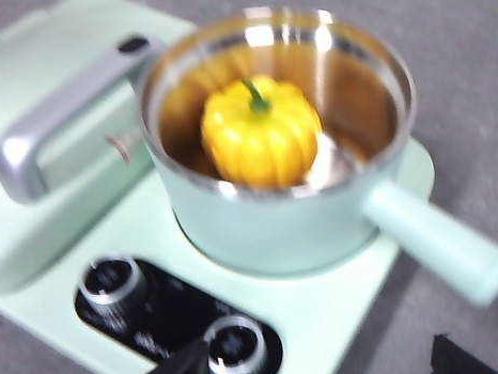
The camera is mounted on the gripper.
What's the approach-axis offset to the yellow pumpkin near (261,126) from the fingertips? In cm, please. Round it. 21 cm.
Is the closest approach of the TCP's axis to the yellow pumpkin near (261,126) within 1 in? No.
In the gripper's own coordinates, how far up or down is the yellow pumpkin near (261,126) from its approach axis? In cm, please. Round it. 3 cm up.
